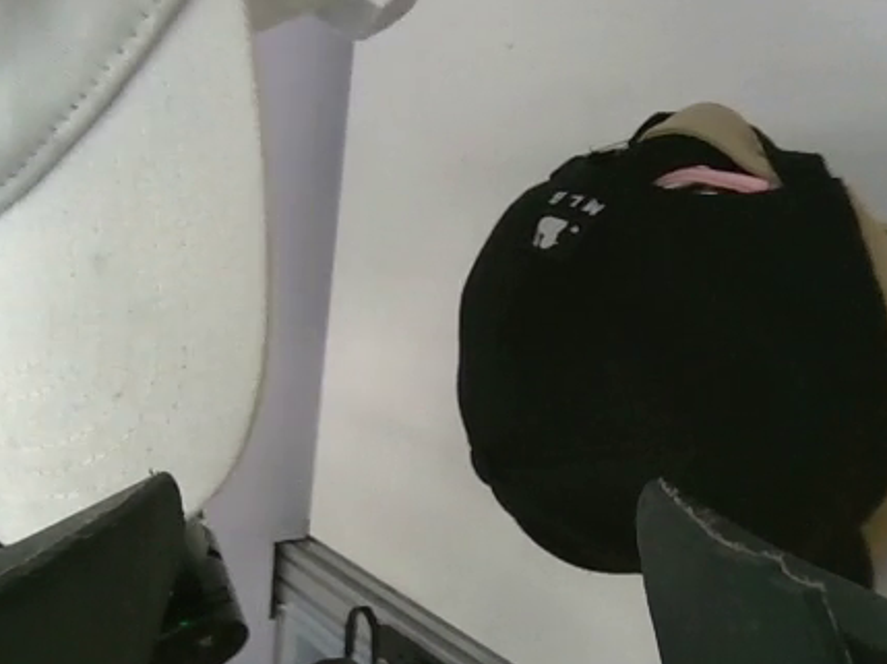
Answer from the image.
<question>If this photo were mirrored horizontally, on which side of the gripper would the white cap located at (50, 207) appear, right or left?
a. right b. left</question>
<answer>a</answer>
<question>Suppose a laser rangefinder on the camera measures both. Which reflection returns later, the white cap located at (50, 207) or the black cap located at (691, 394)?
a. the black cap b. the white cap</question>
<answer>a</answer>
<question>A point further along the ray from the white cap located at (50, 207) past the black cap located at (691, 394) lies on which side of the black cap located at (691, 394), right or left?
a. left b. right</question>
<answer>b</answer>
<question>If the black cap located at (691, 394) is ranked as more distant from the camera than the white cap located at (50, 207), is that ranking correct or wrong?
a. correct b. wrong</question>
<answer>a</answer>
